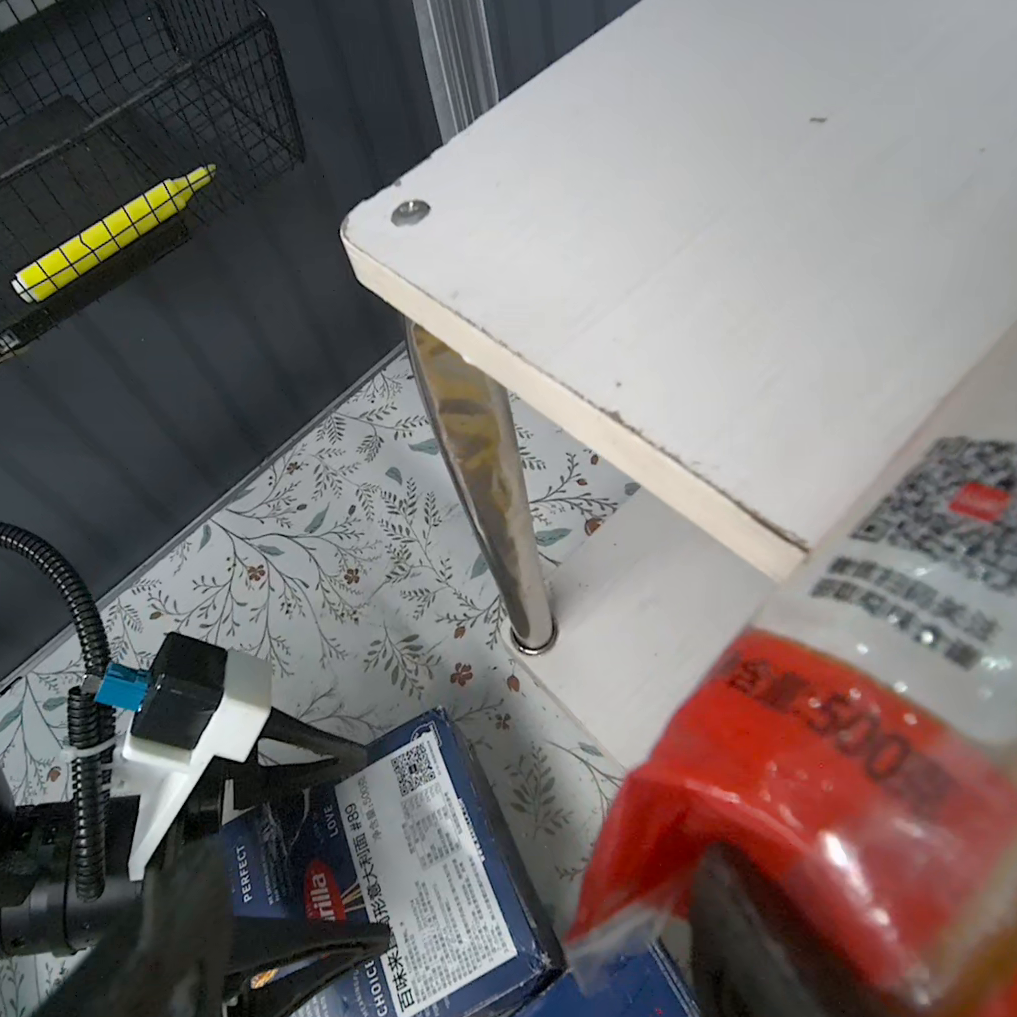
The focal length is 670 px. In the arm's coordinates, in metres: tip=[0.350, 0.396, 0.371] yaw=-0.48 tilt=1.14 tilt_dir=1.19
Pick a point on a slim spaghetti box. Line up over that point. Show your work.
Slim spaghetti box: pixel (387, 847)
Spot straight below the gripper: (588, 1010)
Error right in the picture ≈ -0.099 m
Error up in the picture ≈ 0.069 m
Picture right, in the arm's axes = (cos(yaw), sin(yaw)) = (cos(-0.48), sin(-0.48)) = (0.887, -0.462)
Picture up, in the arm's axes = (-sin(yaw), cos(yaw)) = (0.462, 0.887)
Move = error right × picture right + error up × picture up = -0.099 × (0.887, -0.462) + 0.069 × (0.462, 0.887) = (-0.056, 0.107) m
Goal = tip + move = (0.350, 0.396) + (-0.056, 0.107) = (0.294, 0.503) m
Distance to move = √((-0.056)² + 0.107²) = 0.121 m
Already lined up (within 0.02 m)? 0.121 ≥ 0.02, so no
